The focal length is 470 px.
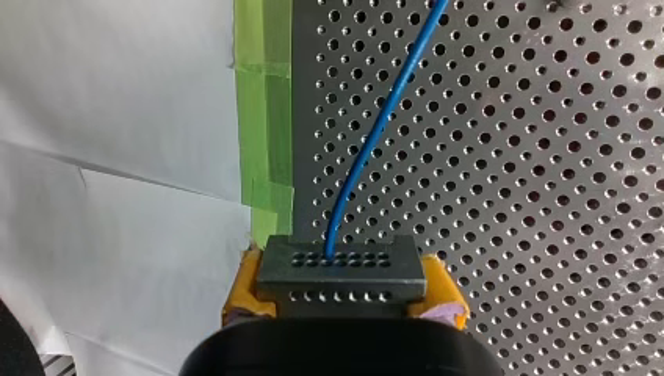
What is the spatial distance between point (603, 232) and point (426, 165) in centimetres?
13.6

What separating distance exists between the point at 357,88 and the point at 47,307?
49.8cm

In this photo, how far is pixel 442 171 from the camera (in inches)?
14.59

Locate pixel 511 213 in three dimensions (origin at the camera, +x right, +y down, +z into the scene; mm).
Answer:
(136, 10, 362)

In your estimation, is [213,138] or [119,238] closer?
[213,138]

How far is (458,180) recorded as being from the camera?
1.201 ft

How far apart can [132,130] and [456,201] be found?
30.7 centimetres

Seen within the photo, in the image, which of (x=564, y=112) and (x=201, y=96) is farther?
(x=201, y=96)

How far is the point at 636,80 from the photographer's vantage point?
310mm

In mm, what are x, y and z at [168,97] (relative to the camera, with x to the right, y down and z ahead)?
(-149, -93, 425)

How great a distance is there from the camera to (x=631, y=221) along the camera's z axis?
1.116 ft

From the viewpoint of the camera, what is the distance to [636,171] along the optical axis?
32.7cm

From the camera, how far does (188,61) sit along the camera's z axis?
40.6 centimetres

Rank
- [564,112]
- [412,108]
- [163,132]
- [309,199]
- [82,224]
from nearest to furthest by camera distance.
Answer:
[564,112]
[412,108]
[309,199]
[163,132]
[82,224]

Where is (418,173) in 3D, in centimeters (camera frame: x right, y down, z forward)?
(6.7, -2.2, 37.4)

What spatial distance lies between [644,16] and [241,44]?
11.20 inches

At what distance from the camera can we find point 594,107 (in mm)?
323

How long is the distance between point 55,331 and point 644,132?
2.236 ft

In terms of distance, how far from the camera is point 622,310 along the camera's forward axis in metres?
0.362

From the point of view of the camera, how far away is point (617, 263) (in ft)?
1.148

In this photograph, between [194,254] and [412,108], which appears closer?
[412,108]

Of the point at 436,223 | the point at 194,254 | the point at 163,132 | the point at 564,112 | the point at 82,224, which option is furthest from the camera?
the point at 82,224

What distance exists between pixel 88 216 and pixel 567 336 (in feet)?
1.572
